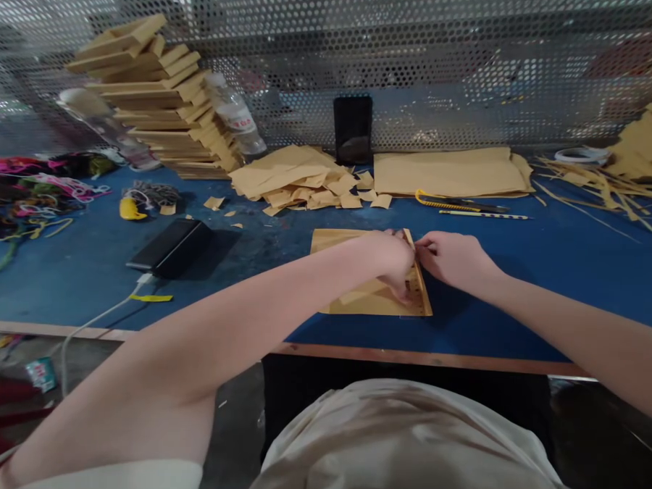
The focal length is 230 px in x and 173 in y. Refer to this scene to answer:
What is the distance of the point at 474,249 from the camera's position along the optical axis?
0.906 ft

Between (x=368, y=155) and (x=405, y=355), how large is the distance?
1.905ft

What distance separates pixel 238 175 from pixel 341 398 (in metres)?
0.602

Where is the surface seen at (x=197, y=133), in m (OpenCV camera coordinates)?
(-0.241, -0.276, 0.465)

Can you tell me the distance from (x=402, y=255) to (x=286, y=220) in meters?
0.264

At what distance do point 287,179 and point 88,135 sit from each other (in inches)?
23.66

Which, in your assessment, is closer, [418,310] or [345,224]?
[418,310]

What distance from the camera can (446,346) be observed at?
26.0 centimetres

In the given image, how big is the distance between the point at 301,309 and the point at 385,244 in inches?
5.03

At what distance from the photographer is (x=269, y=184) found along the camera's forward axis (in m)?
0.496

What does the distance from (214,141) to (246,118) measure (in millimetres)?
91

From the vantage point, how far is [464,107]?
730mm

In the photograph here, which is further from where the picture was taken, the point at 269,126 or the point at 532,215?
the point at 269,126

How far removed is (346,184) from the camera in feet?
1.598

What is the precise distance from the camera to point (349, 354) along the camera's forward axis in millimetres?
275

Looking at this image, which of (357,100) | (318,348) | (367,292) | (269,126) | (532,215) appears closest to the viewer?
(318,348)

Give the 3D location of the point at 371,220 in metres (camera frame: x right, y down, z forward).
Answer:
(0.086, -0.058, 0.428)

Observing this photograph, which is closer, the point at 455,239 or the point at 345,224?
the point at 455,239

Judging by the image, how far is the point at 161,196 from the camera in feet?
1.721

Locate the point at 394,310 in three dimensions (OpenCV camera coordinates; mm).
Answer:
(93, 118, 298)

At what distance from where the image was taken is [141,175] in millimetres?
654

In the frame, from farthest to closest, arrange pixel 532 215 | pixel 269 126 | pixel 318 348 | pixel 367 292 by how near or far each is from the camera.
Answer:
pixel 269 126 → pixel 532 215 → pixel 367 292 → pixel 318 348

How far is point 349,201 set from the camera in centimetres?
46.4
